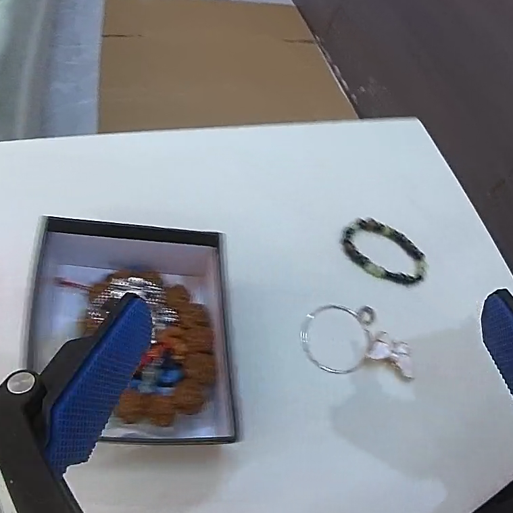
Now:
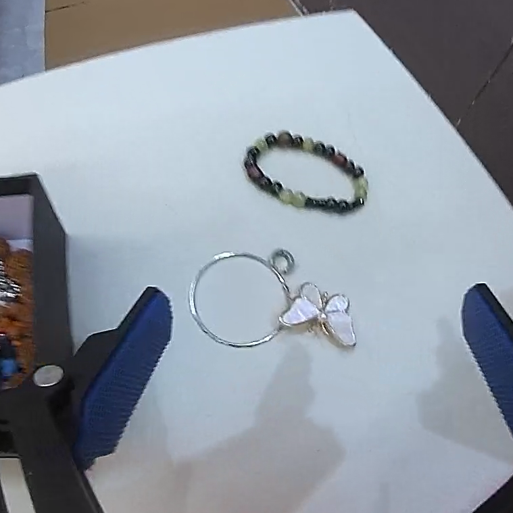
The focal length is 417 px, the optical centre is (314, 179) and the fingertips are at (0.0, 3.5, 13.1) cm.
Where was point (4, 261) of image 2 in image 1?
[164, 291]
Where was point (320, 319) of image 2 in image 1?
[392, 358]
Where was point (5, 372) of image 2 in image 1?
[168, 379]
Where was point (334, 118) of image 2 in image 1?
[405, 211]
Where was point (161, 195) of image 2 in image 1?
[278, 255]
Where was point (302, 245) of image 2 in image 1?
[380, 304]
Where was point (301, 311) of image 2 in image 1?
[380, 351]
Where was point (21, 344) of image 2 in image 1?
[187, 358]
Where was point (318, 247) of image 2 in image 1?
[391, 307]
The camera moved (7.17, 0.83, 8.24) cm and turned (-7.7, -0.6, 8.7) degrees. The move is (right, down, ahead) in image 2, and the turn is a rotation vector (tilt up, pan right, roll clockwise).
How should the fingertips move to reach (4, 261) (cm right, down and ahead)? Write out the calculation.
Same point in image 1: (164, 291)
Lens distortion: too large to triangulate
Estimated depth ≈ 15.8 cm
Right of the camera ≈ -15.1 cm
Down from the camera ≈ 4.0 cm
Offset = (right, down, depth) - fingertips = (-15.1, 4.0, 15.8) - (0.0, 3.5, 13.1) = (-15.1, 0.5, 2.7) cm
Between the fingers? no
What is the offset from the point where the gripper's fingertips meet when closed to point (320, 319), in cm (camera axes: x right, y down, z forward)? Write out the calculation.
Same point in image 1: (392, 358)
Lens distortion: too large to triangulate
Estimated depth ≈ 20.5 cm
Right of the camera ≈ 0.3 cm
Down from the camera ≈ 7.2 cm
Offset = (right, down, depth) - fingertips = (0.3, 7.2, 20.5) - (0.0, 3.5, 13.1) = (0.3, 3.7, 7.4) cm
Between the fingers? no
